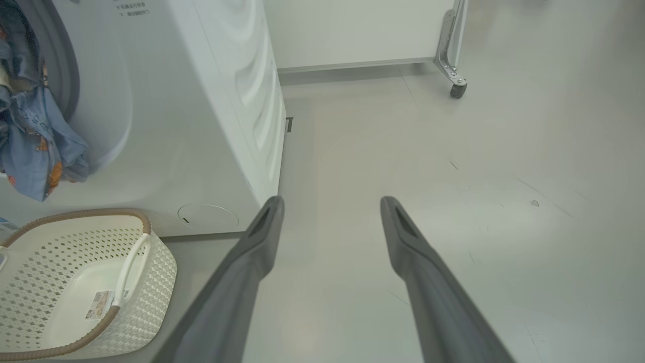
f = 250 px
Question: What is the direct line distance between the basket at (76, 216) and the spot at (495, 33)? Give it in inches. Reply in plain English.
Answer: The actual distance between the basket at (76, 216) and the spot at (495, 33) is close to 69.8 inches.

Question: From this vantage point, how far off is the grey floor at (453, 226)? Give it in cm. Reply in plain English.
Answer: From the viewpoint of this photo, the grey floor at (453, 226) is 52.6 centimetres away.

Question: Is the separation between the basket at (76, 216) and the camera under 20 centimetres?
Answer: no

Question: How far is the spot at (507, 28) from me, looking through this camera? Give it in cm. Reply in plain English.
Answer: In this image, the depth of the spot at (507, 28) is roughly 126.4 centimetres.

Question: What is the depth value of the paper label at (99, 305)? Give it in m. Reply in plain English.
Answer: Looking through the camera, the paper label at (99, 305) is about 0.458 metres away.

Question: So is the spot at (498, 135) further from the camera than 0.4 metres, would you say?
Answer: yes

